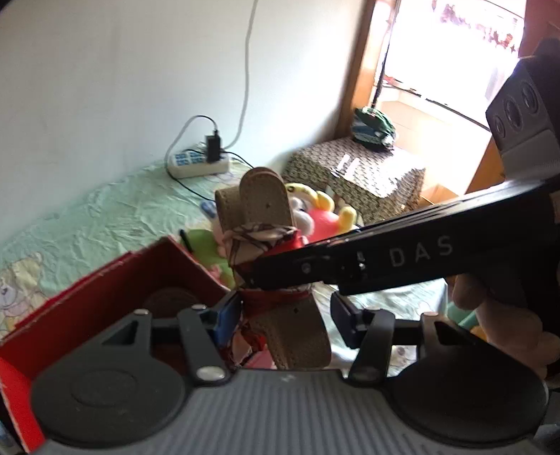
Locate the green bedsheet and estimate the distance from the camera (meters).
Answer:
[104, 216], 0.538 meters

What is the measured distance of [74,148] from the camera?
1.499 ft

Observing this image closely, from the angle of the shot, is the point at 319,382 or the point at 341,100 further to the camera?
the point at 341,100

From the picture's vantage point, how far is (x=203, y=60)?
648 mm

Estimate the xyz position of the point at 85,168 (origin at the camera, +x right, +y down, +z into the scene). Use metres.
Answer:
(-0.470, -0.143, 0.506)

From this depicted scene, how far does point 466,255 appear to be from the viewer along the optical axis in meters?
0.061

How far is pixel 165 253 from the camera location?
0.341 meters

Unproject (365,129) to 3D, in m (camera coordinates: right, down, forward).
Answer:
(0.538, -0.627, 1.550)

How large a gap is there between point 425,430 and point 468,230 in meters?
0.052

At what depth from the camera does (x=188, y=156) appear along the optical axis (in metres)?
0.729

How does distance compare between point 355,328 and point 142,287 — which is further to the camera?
point 142,287

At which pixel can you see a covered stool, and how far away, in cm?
(367,173), 128.4 cm

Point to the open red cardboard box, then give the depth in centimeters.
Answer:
(114, 287), 30.0 centimeters

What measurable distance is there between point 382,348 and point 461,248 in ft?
0.125

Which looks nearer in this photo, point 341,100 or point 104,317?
point 104,317

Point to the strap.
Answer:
(266, 212)

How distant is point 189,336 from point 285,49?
3.596 feet

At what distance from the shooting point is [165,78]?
585 mm

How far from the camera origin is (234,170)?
2.475 feet

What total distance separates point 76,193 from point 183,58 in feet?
1.472

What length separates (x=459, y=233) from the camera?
2.42 inches
